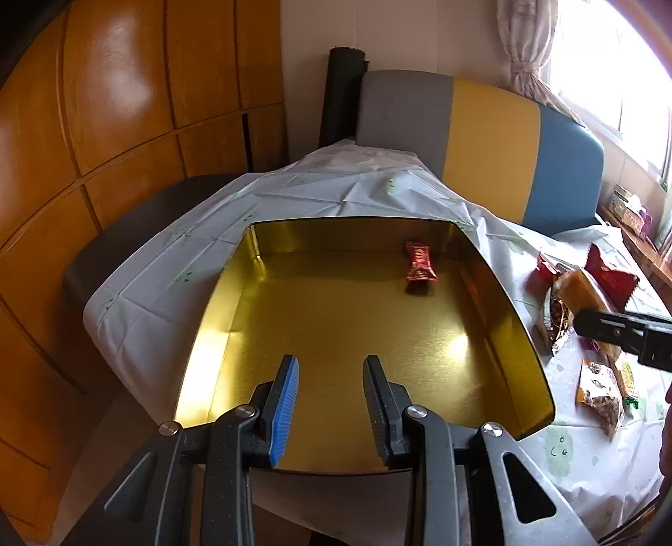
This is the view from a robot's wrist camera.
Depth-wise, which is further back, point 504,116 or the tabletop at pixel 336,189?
The farther one is point 504,116.
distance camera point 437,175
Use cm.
I'd say 87.6 centimeters.
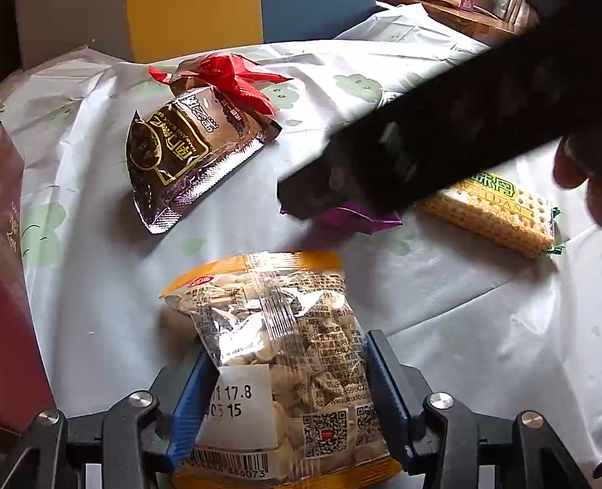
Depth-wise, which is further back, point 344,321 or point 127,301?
The farther one is point 127,301.
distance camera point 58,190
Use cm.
I'd say 18.7 centimeters.
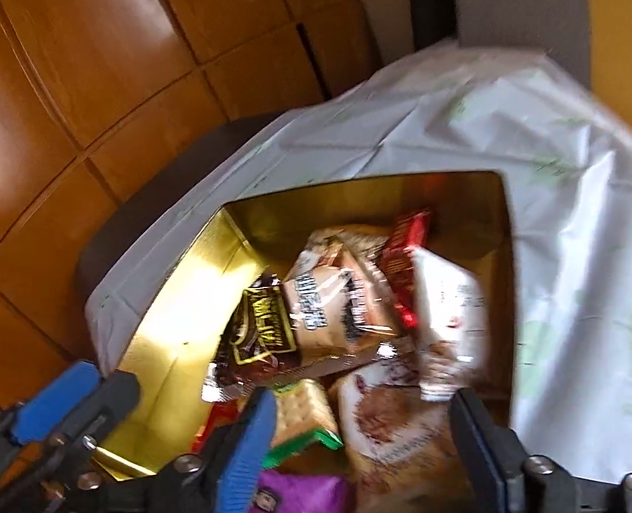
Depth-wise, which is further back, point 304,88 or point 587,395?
The farther one is point 304,88.
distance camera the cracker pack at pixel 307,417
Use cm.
I'd say 16.5 centimeters.
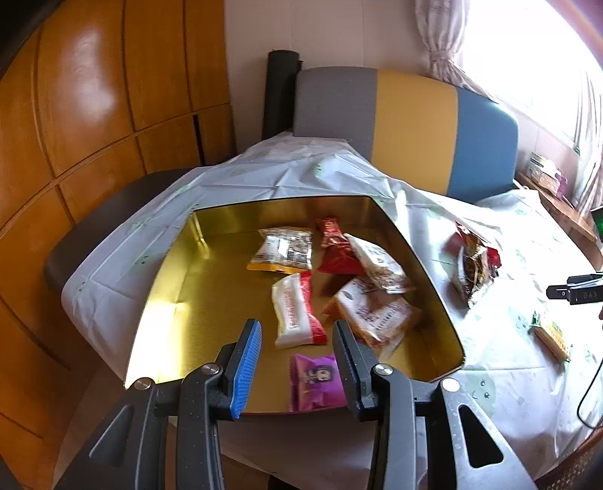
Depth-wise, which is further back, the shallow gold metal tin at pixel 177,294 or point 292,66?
The farther one is point 292,66.
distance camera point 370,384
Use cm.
I'd say 7.1 centimeters.
